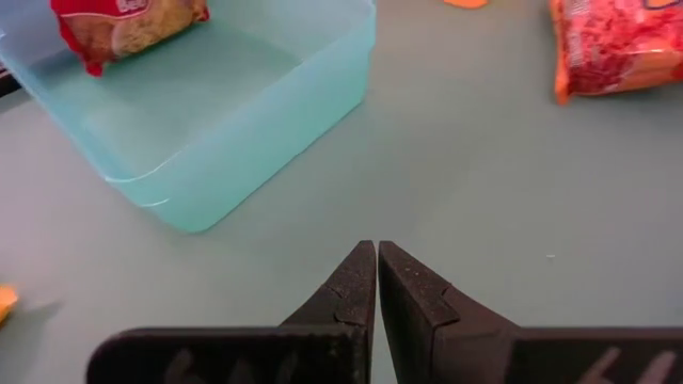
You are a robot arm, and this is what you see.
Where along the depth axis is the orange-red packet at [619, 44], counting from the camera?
23.0 cm.

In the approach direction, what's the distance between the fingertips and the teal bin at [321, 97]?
12.8 cm forward.

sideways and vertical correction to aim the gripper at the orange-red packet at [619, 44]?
Go 17.5 cm right and 7.3 cm up.

